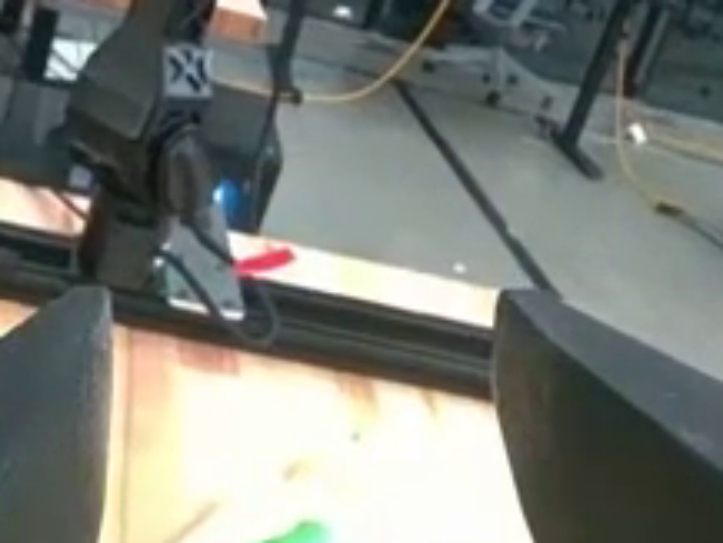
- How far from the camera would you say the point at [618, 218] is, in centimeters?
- ~420.1cm.
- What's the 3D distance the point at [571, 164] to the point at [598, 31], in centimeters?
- ~70.5cm.
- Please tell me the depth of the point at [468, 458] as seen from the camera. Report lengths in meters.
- ~0.689m.
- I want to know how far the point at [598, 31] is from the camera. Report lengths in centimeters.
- ~490.7cm.
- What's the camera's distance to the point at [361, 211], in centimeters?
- ~335.3cm.
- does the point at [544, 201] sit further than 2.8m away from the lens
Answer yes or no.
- Yes.
